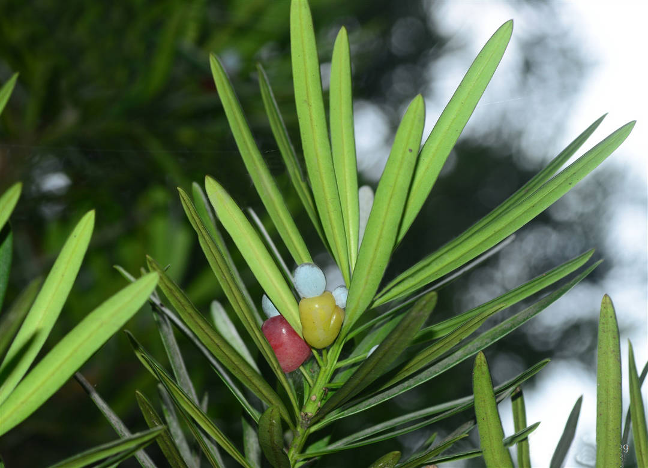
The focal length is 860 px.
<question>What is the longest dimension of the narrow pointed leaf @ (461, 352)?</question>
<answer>7.7cm</answer>
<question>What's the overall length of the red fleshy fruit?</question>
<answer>1.4cm</answer>
